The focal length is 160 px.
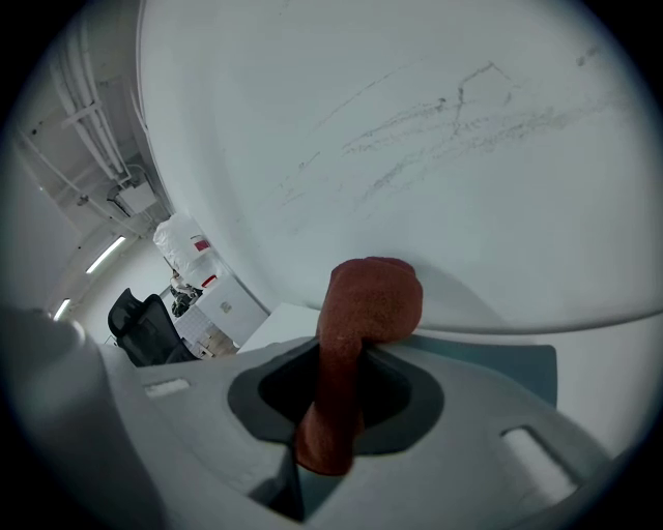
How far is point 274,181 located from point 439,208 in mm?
164

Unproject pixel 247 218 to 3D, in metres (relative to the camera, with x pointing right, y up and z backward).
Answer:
(-0.156, 0.077, -0.262)

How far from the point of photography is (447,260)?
0.322 ft

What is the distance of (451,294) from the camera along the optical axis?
0.109 meters

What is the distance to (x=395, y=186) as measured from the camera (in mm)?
94

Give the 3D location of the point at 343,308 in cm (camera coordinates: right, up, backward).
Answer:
(0.7, -3.1, -10.0)

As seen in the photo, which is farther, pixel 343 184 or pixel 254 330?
pixel 254 330

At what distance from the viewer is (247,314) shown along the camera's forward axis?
0.901m

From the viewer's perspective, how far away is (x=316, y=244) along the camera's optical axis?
0.183 metres

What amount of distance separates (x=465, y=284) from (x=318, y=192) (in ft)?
0.471

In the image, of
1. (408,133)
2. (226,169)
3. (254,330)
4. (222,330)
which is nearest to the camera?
(408,133)

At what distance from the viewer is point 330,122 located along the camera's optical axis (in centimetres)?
8.9

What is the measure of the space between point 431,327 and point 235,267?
794 mm

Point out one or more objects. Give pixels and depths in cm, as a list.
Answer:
- cloth (358,312): 9.7 cm

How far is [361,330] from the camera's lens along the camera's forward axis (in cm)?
9.0

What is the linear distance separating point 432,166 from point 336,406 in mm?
158

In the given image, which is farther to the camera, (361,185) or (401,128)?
(361,185)

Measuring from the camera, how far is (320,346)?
0.299ft
